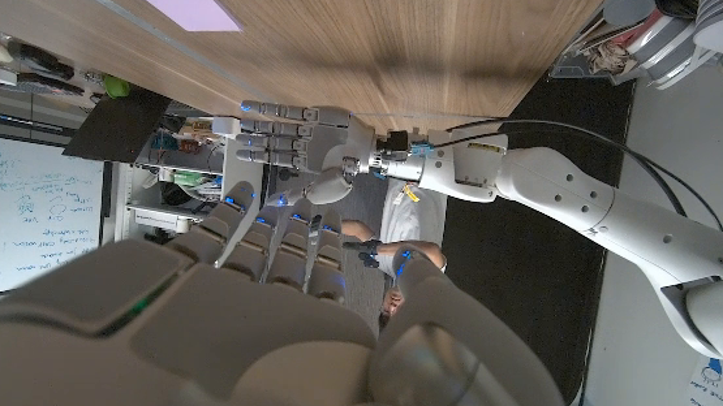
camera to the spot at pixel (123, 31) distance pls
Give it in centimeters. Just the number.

35.5

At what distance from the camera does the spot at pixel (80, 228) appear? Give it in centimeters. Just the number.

160.1

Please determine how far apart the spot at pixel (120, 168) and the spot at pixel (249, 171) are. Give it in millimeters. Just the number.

844

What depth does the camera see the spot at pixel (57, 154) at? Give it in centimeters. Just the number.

148.1

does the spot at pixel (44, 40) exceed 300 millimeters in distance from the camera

yes

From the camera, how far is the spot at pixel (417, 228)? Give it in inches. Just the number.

62.2

